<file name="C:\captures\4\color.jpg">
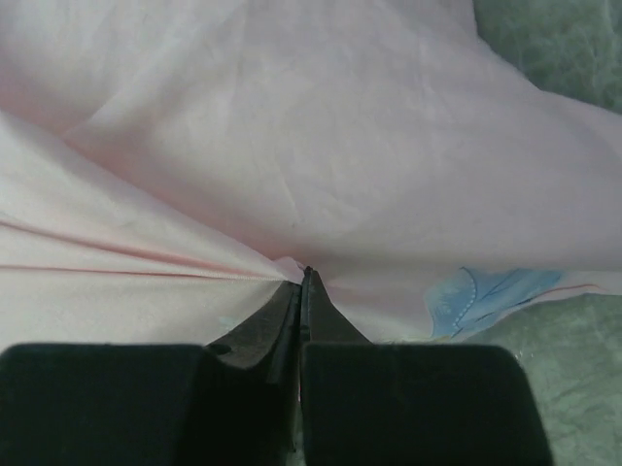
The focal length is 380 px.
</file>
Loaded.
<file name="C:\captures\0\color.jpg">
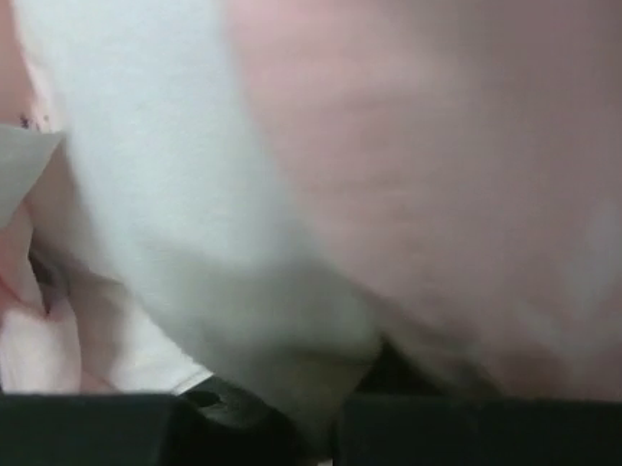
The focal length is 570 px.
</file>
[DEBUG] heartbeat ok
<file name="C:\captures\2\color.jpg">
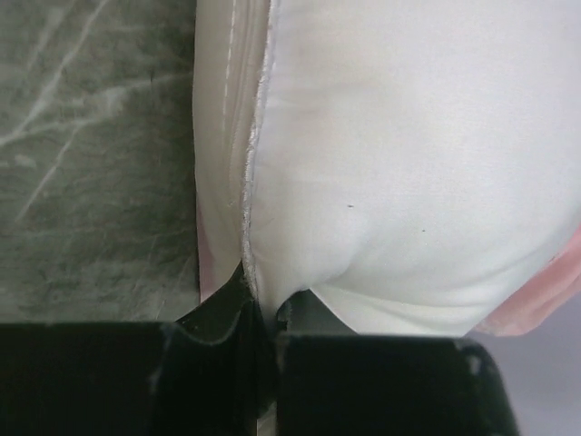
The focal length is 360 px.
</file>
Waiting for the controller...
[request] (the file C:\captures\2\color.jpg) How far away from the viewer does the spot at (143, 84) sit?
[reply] About 0.210 meters
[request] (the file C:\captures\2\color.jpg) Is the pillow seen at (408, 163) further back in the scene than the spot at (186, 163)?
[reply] No
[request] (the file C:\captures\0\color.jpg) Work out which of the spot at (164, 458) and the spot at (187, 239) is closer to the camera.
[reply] The spot at (164, 458)
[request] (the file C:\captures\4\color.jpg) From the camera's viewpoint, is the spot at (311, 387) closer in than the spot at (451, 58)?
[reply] Yes
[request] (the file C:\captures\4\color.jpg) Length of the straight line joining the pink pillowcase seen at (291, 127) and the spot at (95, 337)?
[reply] About 0.159 meters
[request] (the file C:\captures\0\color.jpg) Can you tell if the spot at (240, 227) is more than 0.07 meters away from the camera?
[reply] Yes
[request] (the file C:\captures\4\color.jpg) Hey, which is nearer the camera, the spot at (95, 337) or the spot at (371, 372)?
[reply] The spot at (371, 372)
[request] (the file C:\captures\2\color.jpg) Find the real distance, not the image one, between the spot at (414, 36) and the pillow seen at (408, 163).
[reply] About 0.043 meters
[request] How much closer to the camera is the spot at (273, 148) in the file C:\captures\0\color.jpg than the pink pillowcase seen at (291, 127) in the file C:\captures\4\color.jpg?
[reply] 0.104 meters
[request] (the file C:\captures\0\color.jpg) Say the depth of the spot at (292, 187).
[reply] About 0.110 meters
